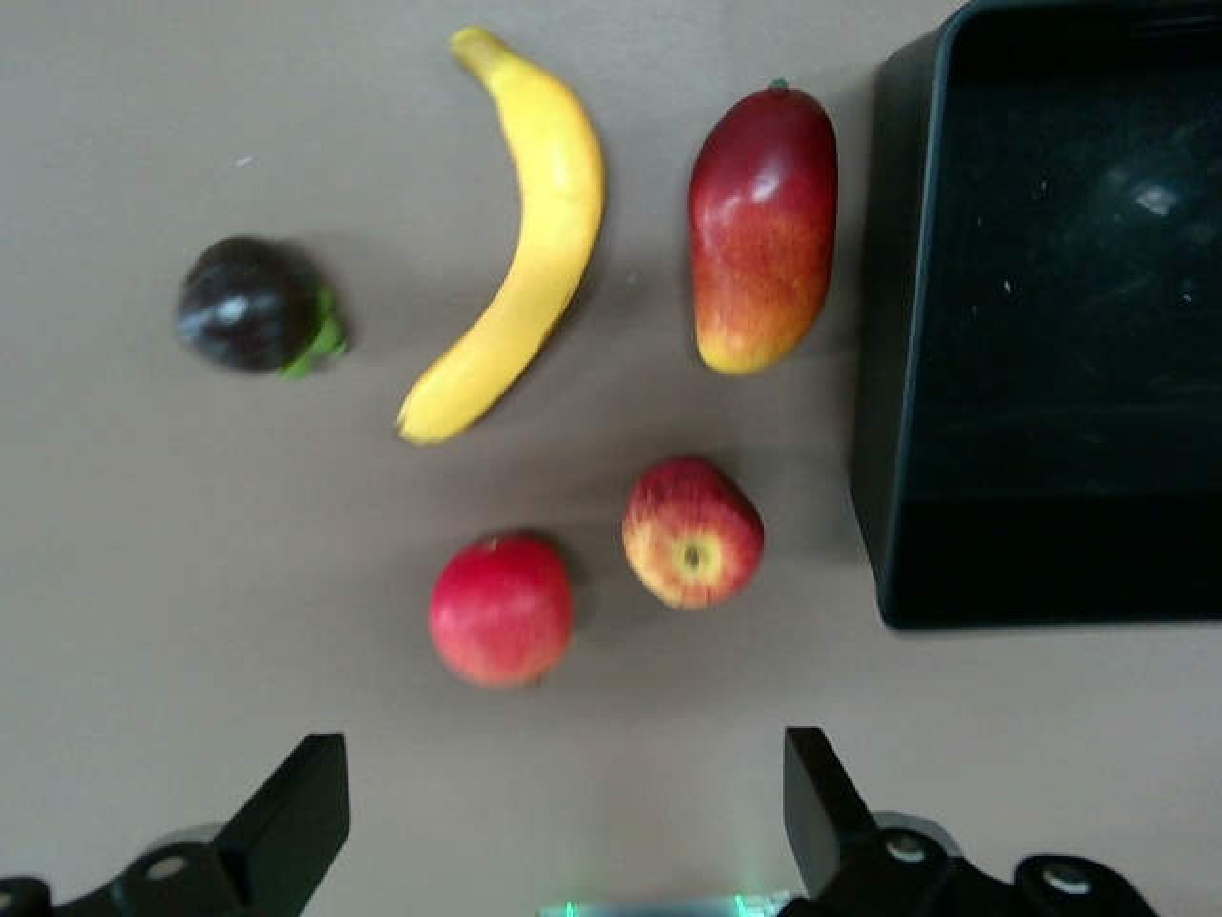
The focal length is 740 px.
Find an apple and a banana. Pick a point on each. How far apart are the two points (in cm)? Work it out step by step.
Apple: at (694, 530), depth ~ 35.5 cm
Banana: at (545, 123), depth ~ 30.9 cm
Offset across the image ~ 18.7 cm
Depth offset = 35.5 - 30.9 = 4.6 cm
Distance = sqrt(offset across the image**2 + depth offset**2) = sqrt(18.7**2 + 4.6**2) = 19.3 cm
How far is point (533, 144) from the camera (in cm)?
31.2
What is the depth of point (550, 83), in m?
0.310
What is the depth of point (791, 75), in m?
0.324
